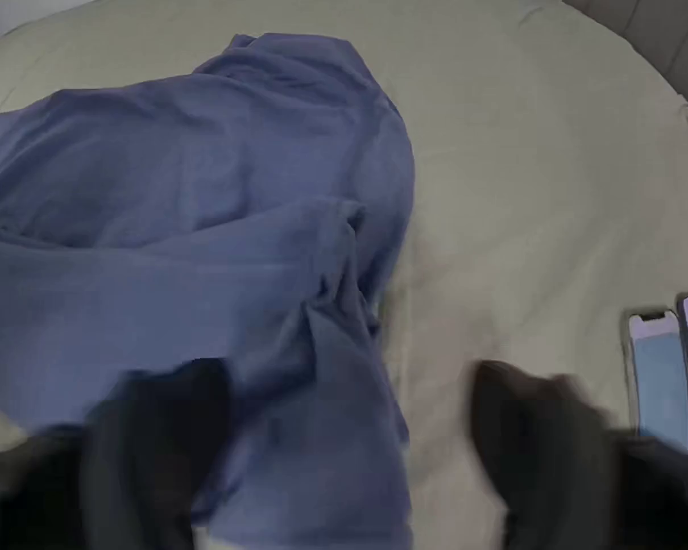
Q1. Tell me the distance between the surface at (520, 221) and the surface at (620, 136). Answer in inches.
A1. 8.0 in.

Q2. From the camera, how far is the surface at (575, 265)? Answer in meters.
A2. 0.191 m.

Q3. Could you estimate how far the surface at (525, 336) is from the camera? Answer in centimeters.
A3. 17.6 cm.

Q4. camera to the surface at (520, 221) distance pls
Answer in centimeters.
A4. 20.5 cm.

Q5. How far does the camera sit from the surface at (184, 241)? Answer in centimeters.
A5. 22.2 cm.

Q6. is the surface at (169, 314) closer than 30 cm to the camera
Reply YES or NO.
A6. YES.

